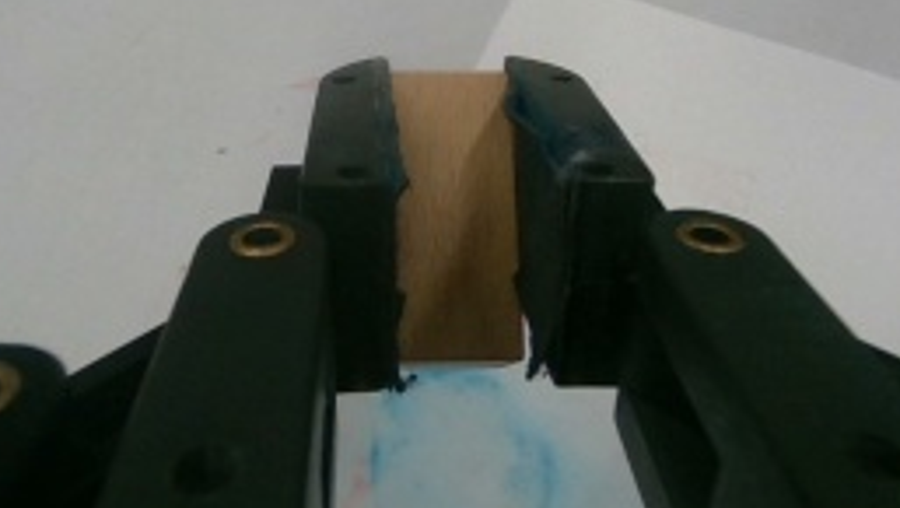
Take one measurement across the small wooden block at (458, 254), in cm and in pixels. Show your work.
Actual span: about 4.0 cm
Endpoints: (453, 73), (461, 360)
Span in the image = sqrt((461 - 453)^2 + (360 - 73)^2) = 287 px
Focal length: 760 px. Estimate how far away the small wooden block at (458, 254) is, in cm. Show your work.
Depth = focal length * actual span / span in the image = 760 * 4.0 / 287 = 10.6 cm
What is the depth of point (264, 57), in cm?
24.8
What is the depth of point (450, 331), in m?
0.102
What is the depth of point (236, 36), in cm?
25.3
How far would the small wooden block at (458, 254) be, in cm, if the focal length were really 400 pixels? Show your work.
Depth = focal length * actual span / span in the image = 400 * 4.0 / 287 = 5.6 cm
